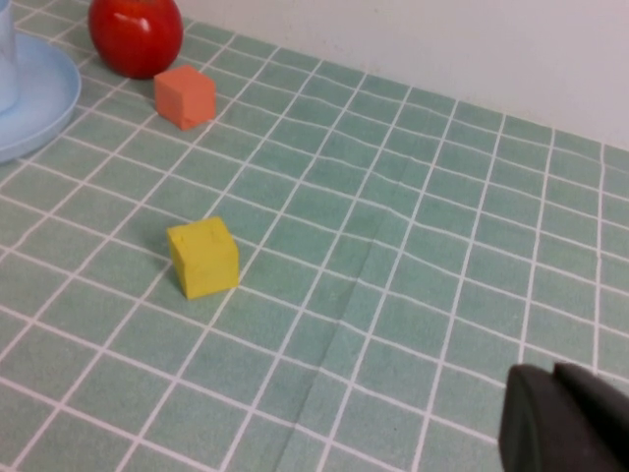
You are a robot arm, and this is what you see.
> Is the spot at (174, 30) more than 0.3 meters from where the picture was taken? True or false?
True
> Depth reading at the spot at (537, 42)? Give it in m.
0.543
> distance camera the spot at (258, 68)
Give it in m.
0.593
> Need to know the nearer one: the spot at (518, 282) or the spot at (471, 151).
spot at (518, 282)
> Compared with the spot at (526, 249), is the spot at (85, 429) farther from the camera? True or false?
False
> How far is the spot at (526, 249) away from the spot at (258, 68)? Give it in m.
0.311
> What is the true 3D distance from the spot at (518, 282) to the spot at (174, 30)? Give it in m.
0.368
